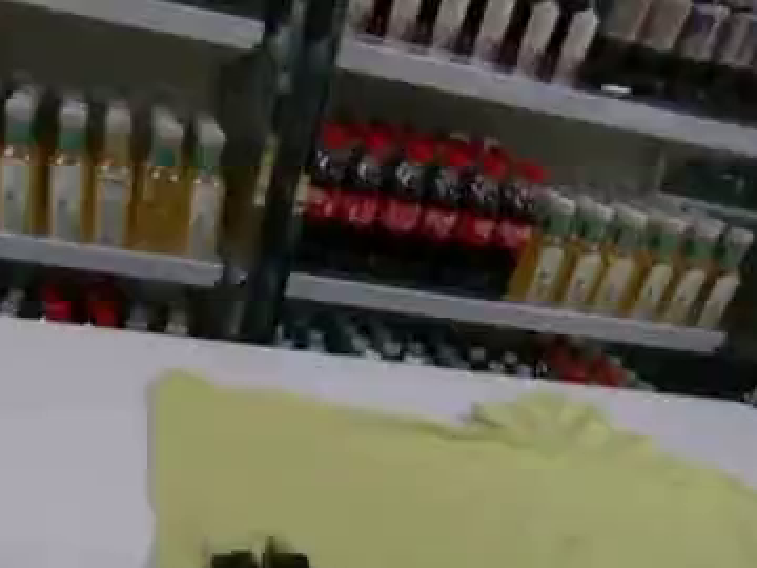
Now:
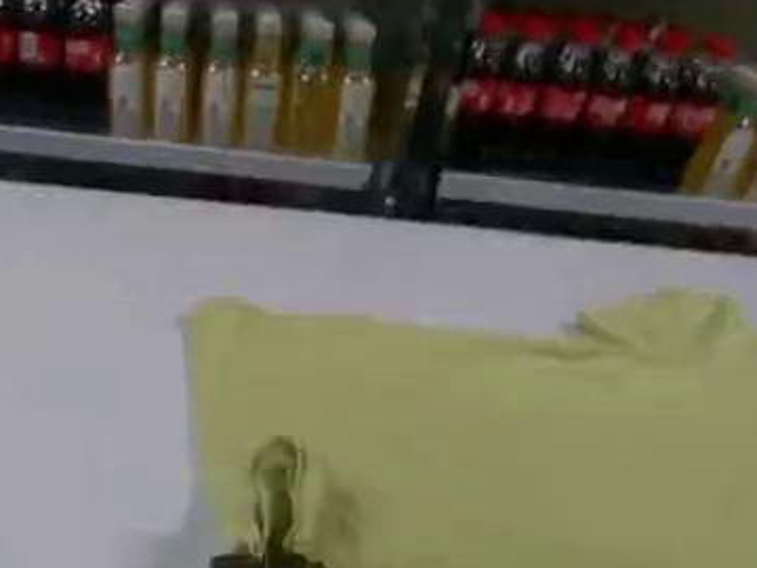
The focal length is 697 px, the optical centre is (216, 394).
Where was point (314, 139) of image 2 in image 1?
[165, 238]
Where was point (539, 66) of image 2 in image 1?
[379, 178]
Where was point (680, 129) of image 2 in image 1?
[503, 243]
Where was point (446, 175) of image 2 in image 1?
[294, 276]
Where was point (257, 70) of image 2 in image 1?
[107, 165]
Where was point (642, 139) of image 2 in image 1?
[471, 251]
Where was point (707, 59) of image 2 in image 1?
[523, 182]
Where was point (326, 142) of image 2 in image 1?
[178, 240]
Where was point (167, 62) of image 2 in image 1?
[12, 152]
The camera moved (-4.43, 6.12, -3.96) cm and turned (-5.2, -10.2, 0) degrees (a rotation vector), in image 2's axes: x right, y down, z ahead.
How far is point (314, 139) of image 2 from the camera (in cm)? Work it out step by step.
In image 1: (165, 238)
Lens distortion: small
With the camera's turn undone = (165, 238) rotated by (5.2, 10.2, 0) degrees = (290, 169)
Parallax in y = 169 - 139 = 30 px
Pixels from centre = 169 - 394 = -225 px
Depth = (focal length * move down - pixels from centre * move ahead) / parallax = (697 * 6.12 - (-225) * (-3.96)) / 30 = (4265.64 - 891) / 30 = 3374.64 / 30 = 112.5 cm
